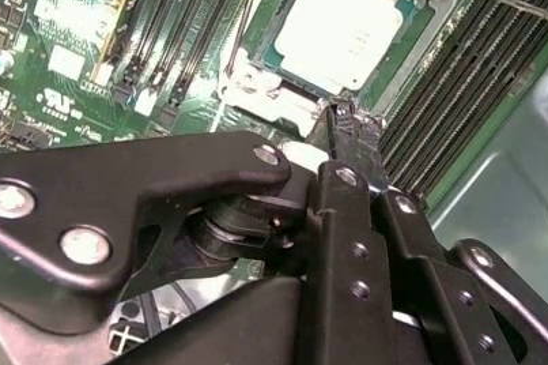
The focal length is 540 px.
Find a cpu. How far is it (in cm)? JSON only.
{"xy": [340, 29], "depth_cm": 21.8}
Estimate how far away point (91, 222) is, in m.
0.07
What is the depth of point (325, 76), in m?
0.23
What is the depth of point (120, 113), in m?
0.24
